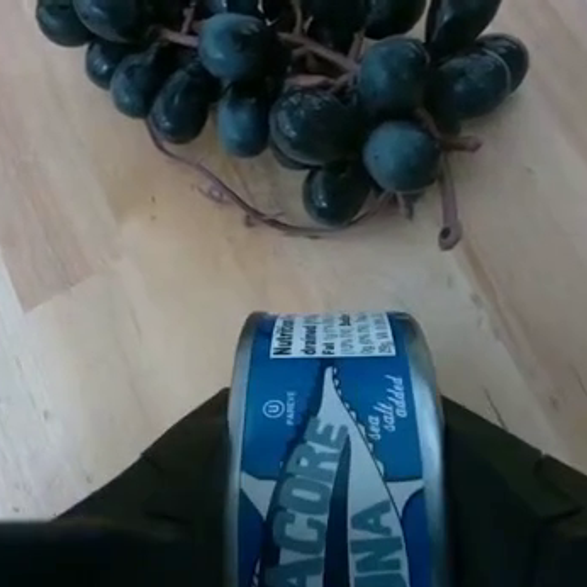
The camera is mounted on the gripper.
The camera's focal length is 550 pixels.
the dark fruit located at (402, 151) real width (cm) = 1.8
